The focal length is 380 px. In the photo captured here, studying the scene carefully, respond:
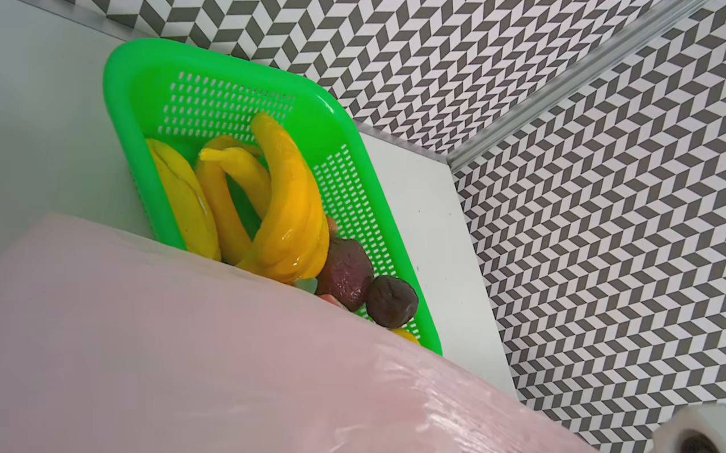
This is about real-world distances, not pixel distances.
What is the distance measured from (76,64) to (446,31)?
1.462 ft

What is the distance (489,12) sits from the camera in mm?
572

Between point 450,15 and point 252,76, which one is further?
point 450,15

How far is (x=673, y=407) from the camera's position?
57.3 centimetres

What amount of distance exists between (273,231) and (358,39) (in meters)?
0.328

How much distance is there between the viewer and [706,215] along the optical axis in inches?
22.74

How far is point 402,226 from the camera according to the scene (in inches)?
26.55

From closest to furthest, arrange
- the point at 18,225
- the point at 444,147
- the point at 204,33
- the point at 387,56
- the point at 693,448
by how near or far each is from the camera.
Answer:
the point at 693,448 < the point at 18,225 < the point at 204,33 < the point at 387,56 < the point at 444,147

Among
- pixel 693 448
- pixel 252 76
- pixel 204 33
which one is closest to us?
pixel 693 448

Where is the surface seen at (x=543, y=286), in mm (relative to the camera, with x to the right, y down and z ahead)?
(373, 116, 748)

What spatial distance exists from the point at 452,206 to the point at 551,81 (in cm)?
28.3

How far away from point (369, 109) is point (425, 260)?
0.856 feet

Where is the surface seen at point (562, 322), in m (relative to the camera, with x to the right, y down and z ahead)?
(0.401, 0.179, 0.714)

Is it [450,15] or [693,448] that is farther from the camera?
[450,15]

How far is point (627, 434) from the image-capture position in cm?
61.5

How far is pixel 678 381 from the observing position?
0.574 m

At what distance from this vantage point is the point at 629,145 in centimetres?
66.6

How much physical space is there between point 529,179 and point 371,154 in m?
0.343

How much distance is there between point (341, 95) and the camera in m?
0.645

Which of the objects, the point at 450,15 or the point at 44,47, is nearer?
the point at 44,47

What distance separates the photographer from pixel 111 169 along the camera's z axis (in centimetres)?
39.1

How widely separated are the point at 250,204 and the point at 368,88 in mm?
308

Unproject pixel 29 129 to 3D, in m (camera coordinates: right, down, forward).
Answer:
(-0.279, -0.072, 0.362)
